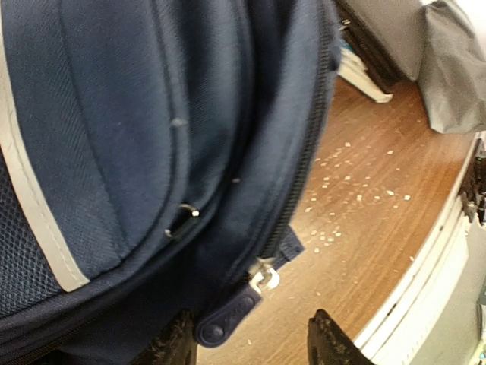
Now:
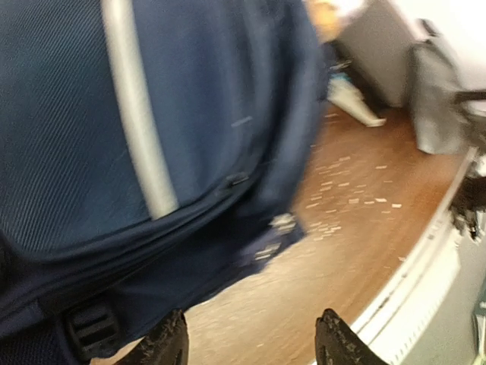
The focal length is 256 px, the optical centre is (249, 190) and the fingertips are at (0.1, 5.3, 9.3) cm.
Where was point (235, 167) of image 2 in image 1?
[173, 202]
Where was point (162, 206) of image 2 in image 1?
[72, 274]
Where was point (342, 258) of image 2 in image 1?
[345, 268]
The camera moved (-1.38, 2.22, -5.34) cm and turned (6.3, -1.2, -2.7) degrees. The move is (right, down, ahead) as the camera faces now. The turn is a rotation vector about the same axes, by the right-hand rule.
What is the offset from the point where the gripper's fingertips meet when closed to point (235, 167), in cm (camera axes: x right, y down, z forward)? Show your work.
Match in image 1: (173, 202)
Lens distortion: small
Corrected for the turn = (173, 202) rotated by (-6.3, 1.2, 2.7) degrees = (177, 227)
Disparity in y = 227 − 167 = 60 px
Pixels from centre = 227 − 190 = 37 px
Depth = (focal length × move down − pixels from centre × move ahead) ÷ disparity = (256 × 2.22 − 37 × (-5.34)) ÷ 60 = (568.32 − (-197.58)) ÷ 60 = 765.9 ÷ 60 = 12.8 cm
Right of the camera = (x − centre x) × depth ÷ focal length = (235 − 249) × 12.8 ÷ 256 = -0.7 cm
Down from the camera = (y − centre y) × depth ÷ focal length = (167 − 190) × 12.8 ÷ 256 = -1.2 cm
From the fingertips = (right, down, depth) − fingertips = (-0.7, -1.2, 12.8) − (0.1, 5.3, 9.3) = (-0.8, -6.5, 3.5) cm
Between the fingers? no
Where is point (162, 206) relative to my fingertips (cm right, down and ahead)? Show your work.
Match in image 1: (72, 274)
Lens distortion: too large to triangulate
Depth ≈ 11.3 cm
Right of the camera ≈ -4.0 cm
Down from the camera ≈ 0.8 cm
From the fingertips = (right, down, depth) − fingertips = (-4.0, 0.8, 11.3) − (0.1, 5.3, 9.3) = (-4.1, -4.5, 2.0) cm
Between the fingers? no
